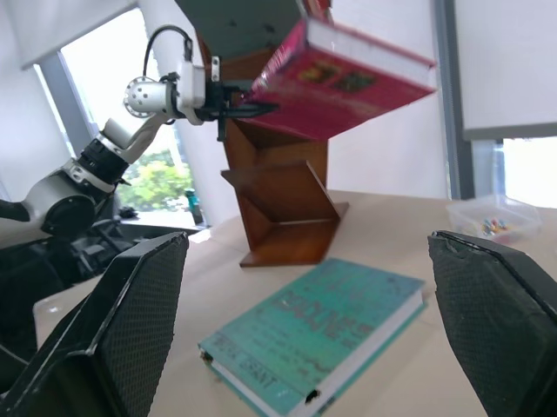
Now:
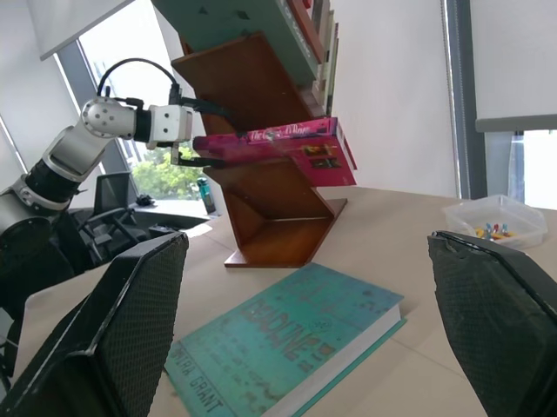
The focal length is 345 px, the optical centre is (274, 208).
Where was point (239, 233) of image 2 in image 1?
[251, 235]
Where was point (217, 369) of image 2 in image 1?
[263, 352]
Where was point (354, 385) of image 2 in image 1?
[392, 359]
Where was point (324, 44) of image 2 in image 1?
hidden
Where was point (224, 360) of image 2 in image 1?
[267, 343]
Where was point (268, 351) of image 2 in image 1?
[309, 333]
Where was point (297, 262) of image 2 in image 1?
[312, 260]
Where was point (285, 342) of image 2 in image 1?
[323, 325]
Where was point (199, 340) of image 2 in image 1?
[237, 329]
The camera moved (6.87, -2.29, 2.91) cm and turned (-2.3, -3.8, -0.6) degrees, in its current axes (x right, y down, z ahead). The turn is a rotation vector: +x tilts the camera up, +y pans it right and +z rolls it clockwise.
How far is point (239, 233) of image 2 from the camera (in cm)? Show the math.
Match in image 1: (251, 235)
Lens distortion: small
Corrected for the turn = (251, 235) rotated by (2.3, 3.8, 0.6) degrees = (274, 221)
Disparity in x = 274 - 239 = 35 px
Pixels from centre = 274 - 274 = 0 px
Depth = (focal length * move right - pixels from centre * move ahead) / disparity = (345 * 6.87 - 0 * 2.91) / 35 = (2370.15 - 0) / 35 = 2370.15 / 35 = 67.7 cm
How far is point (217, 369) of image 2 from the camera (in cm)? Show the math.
Match in image 1: (263, 352)
Lens distortion: small
Corrected for the turn = (263, 352) rotated by (2.3, 3.8, 0.6) degrees = (284, 336)
Disparity in x = 284 - 217 = 67 px
Pixels from centre = 284 - 274 = 10 px
Depth = (focal length * move right - pixels from centre * move ahead) / disparity = (345 * 6.87 - 10 * 2.91) / 67 = (2370.15 - 29.1) / 67 = 2341.05 / 67 = 34.9 cm
